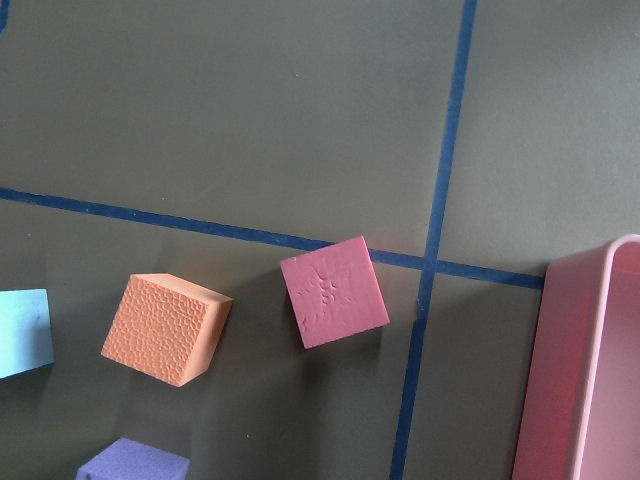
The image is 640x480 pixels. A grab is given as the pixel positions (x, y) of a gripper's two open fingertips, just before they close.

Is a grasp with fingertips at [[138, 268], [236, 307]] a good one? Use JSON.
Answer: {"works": true}

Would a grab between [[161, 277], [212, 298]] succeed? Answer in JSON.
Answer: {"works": false, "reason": "too_narrow"}

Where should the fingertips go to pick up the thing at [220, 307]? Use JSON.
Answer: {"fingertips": [[154, 383], [193, 267]]}

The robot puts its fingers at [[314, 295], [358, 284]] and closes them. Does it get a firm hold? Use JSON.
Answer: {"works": false, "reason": "too_narrow"}

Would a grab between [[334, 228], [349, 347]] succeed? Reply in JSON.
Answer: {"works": true}

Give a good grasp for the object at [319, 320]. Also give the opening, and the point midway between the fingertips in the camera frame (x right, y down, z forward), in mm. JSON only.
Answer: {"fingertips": [[283, 306], [389, 273]], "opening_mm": 81, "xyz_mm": [11, 38, 340]}

